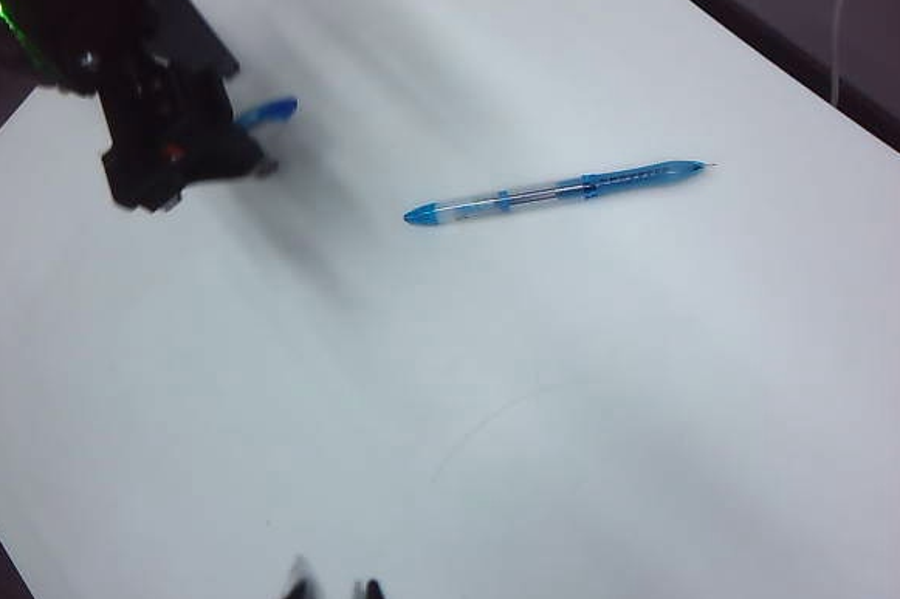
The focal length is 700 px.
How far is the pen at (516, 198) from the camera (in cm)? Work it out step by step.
True size: about 14.0 cm
Edge pixels: (404, 218), (705, 166)
Apparent size = sqrt((705 - 404)^2 + (218 - 166)^2) = 305 px
Depth = focal length * true size / apparent size = 700 * 14.0 / 305 = 32.1 cm
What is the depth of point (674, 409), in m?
0.302
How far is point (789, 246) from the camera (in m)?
0.300
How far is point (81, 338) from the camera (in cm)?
39.1
